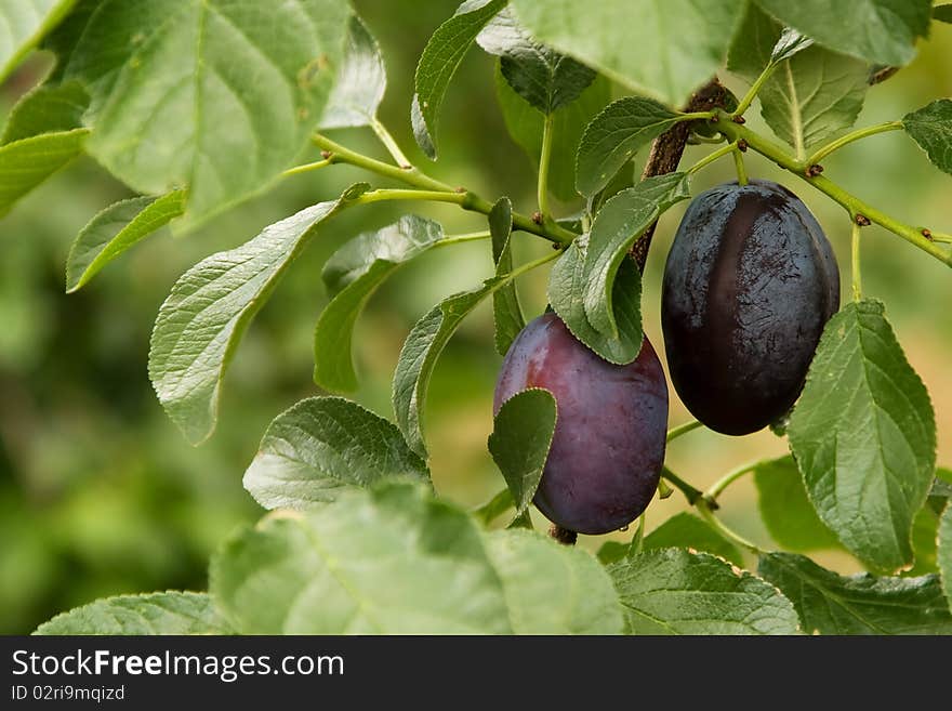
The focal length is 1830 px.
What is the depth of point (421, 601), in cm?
28.0
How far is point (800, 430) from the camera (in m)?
0.344
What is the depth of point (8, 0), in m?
0.297
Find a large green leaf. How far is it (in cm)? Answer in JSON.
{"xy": [361, 569], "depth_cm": 28.3}
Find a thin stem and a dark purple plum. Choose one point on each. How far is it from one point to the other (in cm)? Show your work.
Thin stem: pixel (544, 167), depth ≈ 40.0 cm
Dark purple plum: pixel (745, 304), depth ≈ 36.8 cm
Offset across the image ≈ 5.0 cm
Depth offset = 40.0 - 36.8 = 3.2 cm
Straight-line distance = sqrt(offset across the image^2 + depth offset^2) = sqrt(5.0^2 + 3.2^2) = 5.9 cm
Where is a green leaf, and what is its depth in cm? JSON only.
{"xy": [864, 436], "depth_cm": 34.0}
